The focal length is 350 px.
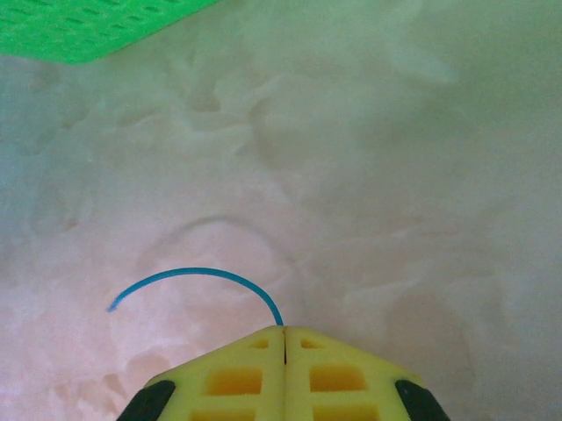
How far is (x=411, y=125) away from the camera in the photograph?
8.7 cm

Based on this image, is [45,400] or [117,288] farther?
[45,400]

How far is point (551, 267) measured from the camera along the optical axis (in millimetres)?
74

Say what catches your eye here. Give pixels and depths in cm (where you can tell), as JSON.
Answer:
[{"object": "blue cable", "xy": [198, 271]}, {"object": "table", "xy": [421, 175], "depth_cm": 8.6}]

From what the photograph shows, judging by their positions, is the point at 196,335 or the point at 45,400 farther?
the point at 45,400

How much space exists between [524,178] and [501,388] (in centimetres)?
4.8

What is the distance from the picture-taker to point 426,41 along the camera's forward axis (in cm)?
8.5

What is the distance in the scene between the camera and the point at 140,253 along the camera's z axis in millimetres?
131

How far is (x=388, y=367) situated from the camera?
0.225 feet

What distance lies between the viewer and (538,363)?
0.07 m

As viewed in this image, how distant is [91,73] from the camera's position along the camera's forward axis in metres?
0.14

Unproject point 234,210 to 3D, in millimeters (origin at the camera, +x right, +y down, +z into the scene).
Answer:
(-15, -1, 111)

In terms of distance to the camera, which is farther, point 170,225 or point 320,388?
point 170,225

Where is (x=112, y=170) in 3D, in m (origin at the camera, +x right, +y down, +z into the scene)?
(-0.068, -0.018, 0.138)

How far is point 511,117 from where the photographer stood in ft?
0.25

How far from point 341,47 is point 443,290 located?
0.07 m

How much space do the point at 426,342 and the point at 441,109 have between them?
5.8 centimetres

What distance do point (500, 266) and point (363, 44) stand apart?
66 mm
